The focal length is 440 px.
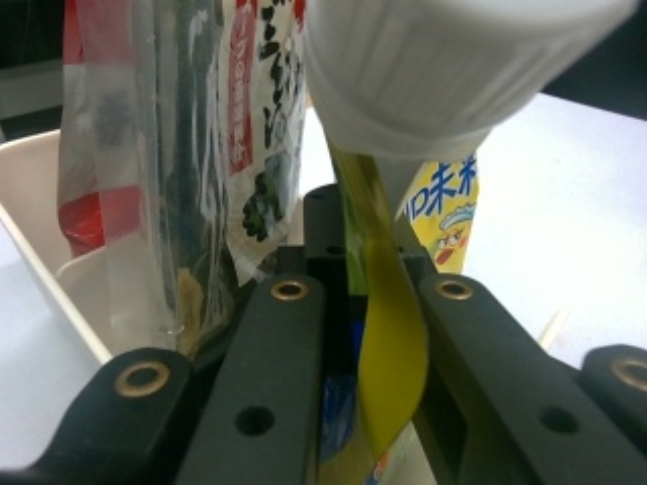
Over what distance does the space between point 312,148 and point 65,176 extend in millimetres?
274

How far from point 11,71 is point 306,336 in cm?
172.3

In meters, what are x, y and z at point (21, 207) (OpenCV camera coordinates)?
(-0.151, -0.018, 0.216)

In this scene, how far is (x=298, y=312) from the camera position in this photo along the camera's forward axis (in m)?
0.072

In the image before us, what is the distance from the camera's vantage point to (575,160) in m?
0.443

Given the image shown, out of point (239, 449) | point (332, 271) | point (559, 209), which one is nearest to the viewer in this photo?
point (239, 449)

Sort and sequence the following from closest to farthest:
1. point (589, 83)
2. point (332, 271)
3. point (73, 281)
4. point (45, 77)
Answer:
point (332, 271) < point (73, 281) < point (589, 83) < point (45, 77)

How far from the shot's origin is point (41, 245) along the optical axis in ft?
0.742

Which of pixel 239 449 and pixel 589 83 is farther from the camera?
pixel 589 83

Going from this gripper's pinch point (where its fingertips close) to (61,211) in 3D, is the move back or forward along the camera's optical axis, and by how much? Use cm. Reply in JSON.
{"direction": "forward", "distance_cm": 8.1}

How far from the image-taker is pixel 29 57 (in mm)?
1451

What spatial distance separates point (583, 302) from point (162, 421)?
0.297 meters

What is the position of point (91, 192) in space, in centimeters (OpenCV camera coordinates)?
(-10.4, -2.2, 19.6)

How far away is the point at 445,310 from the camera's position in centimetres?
7.3

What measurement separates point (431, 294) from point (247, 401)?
0.038 metres

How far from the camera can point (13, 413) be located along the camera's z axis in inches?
8.00

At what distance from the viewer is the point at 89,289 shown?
0.655 ft

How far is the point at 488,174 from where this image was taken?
16.06 inches

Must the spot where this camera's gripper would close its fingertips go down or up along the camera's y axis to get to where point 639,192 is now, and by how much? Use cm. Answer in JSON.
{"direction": "up", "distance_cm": 4.1}

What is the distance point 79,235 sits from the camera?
0.194 metres

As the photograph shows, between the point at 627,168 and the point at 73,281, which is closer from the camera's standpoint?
the point at 73,281

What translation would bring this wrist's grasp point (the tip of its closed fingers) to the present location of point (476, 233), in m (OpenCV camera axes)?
(0.113, -0.002, 0.228)

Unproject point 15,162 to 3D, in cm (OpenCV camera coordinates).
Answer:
(-15.1, -3.9, 21.2)

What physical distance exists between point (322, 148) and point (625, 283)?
0.899 ft

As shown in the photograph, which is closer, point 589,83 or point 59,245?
point 59,245

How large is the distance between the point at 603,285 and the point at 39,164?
0.349 metres

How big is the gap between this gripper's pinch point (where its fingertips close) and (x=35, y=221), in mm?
191
